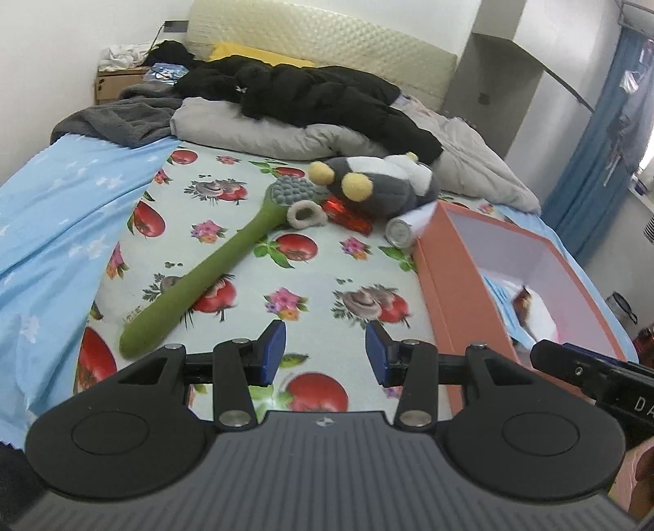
Can you tell how much farther the camera is from the surface at (525, 75) than from the surface at (143, 46)? (in m)
0.29 m
What depth would a depth sensor at the camera report for the surface at (137, 68)? (in m)
1.24 m
which is deeper the surface at (534, 340) or the surface at (195, 52)
The surface at (195, 52)
what's the real distance the surface at (143, 46) to the surface at (525, 75)
(in m)
2.52 m
